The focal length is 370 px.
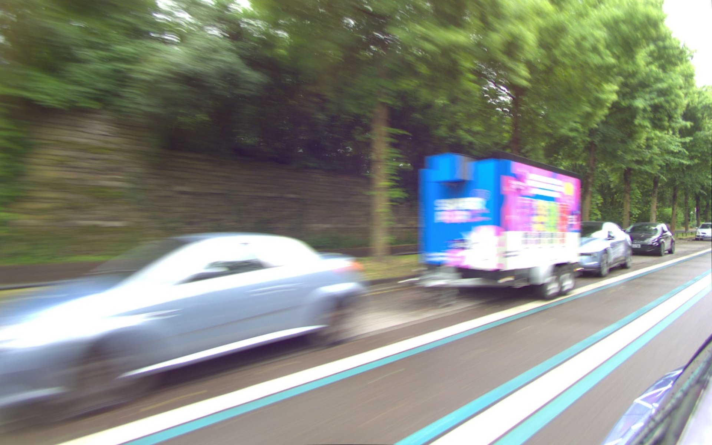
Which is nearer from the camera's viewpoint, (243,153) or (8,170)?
(8,170)

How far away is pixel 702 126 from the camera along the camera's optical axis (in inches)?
1080

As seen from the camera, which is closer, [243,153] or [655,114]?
[243,153]

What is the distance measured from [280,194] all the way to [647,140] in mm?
23067

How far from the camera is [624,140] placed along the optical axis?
65.8ft

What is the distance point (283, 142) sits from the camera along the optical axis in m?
15.2

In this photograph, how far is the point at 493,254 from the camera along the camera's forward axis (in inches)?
258

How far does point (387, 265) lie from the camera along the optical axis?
9.58 m

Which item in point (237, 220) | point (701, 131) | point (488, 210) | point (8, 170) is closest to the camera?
point (488, 210)

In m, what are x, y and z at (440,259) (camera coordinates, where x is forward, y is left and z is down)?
(7.43, -1.81, 0.80)

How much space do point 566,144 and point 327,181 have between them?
45.4 feet

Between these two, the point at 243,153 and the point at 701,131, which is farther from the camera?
the point at 701,131

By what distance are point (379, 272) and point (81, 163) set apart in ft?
28.4

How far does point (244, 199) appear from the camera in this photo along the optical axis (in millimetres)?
13041

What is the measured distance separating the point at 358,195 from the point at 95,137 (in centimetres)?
977

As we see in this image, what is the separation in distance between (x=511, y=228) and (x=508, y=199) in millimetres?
528

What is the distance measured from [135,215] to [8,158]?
10.0ft

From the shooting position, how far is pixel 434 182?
7.59m

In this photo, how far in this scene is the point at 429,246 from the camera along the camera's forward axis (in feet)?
25.2

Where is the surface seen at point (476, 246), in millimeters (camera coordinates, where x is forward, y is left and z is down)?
(6816, -2316, 507)

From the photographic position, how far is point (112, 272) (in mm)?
3920

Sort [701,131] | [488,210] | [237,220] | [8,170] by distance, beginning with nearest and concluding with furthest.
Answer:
[488,210], [8,170], [237,220], [701,131]

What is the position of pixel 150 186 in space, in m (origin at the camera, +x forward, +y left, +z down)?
(11.17, 6.09, -0.93)
